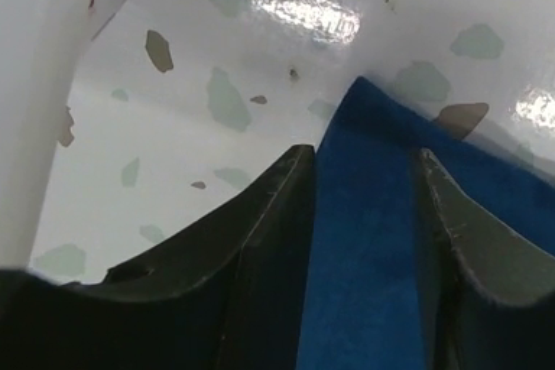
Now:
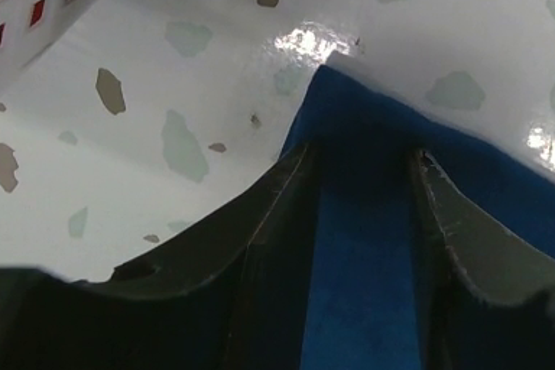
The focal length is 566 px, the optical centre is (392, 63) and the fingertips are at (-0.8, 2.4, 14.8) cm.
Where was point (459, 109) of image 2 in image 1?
[479, 58]
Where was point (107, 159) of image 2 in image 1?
[157, 114]
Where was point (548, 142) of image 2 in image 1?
out of view
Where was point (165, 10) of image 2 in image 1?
out of view
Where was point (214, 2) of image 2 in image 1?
out of view
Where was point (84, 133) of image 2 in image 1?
[135, 90]
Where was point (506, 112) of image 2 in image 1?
[523, 59]
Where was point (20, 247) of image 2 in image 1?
[77, 199]
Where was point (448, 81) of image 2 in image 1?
[470, 33]
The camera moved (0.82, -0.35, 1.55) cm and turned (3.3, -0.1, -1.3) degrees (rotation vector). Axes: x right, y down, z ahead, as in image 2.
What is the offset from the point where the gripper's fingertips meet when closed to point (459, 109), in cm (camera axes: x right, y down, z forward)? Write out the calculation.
Match in image 1: (479, 58)
Lens distortion: small
Corrected for the turn = (479, 58) rotated by (-3.3, 0.1, 1.3) degrees = (480, 93)
Parallax in x = 480 - 459 = 21 px
Pixels from centre = 480 - 392 = 88 px
Depth = (focal length * move right - pixels from centre * move ahead) / parallax = (566 * 0.82 - 88 * 1.55) / 21 = (464.12 - 136.4) / 21 = 327.72 / 21 = 15.6 cm
Right of the camera = (x - centre x) * depth / focal length = (459 - 392) * 15.6 / 566 = 1.8 cm
Down from the camera = (y - centre y) * depth / focal length = (109 - 63) * 15.6 / 566 = 1.3 cm
Offset = (right, down, depth) - fingertips = (1.8, 1.3, 15.6) - (-0.8, 2.4, 14.8) = (2.6, -1.1, 0.8) cm
Is that point where the fingertips would close? maybe
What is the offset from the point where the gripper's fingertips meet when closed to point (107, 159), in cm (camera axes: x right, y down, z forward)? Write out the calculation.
Match in image 1: (157, 114)
Lens distortion: small
Corrected for the turn = (157, 114) rotated by (-3.3, 0.1, 1.3) degrees = (155, 142)
Parallax in x = 155 - 107 = 48 px
Pixels from centre = 155 - 392 = -237 px
Depth = (focal length * move right - pixels from centre * move ahead) / parallax = (566 * 0.82 - (-237) * 1.55) / 48 = (464.12 - (-367.35)) / 48 = 831.47 / 48 = 17.3 cm
Right of the camera = (x - centre x) * depth / focal length = (107 - 392) * 17.3 / 566 = -8.7 cm
Down from the camera = (y - centre y) * depth / focal length = (159 - 63) * 17.3 / 566 = 2.9 cm
Offset = (right, down, depth) - fingertips = (-8.7, 2.9, 17.3) - (-0.8, 2.4, 14.8) = (-7.9, 0.5, 2.5) cm
Is that point where the fingertips would close? no
